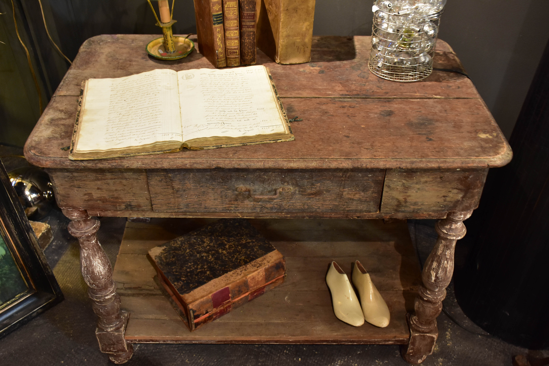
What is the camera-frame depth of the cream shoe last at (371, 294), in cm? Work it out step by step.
Opposite edges: (358, 260), (380, 327)
Physical size across the view ~ 21.2 cm
Size in the image = sqrt((380 - 358)**2 + (327 - 260)**2) = 71 px
Focal length ~ 450 px
Depth = focal length * physical size / size in the image = 450 * 21.2 / 71 = 134.4 cm
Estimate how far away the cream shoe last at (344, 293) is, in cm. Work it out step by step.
Opposite edges: (333, 261), (355, 326)
Physical size across the view ~ 21.0 cm
Size in the image = sqrt((355 - 333)**2 + (326 - 261)**2) = 69 px
Depth = focal length * physical size / size in the image = 450 * 21.0 / 69 = 137.0 cm
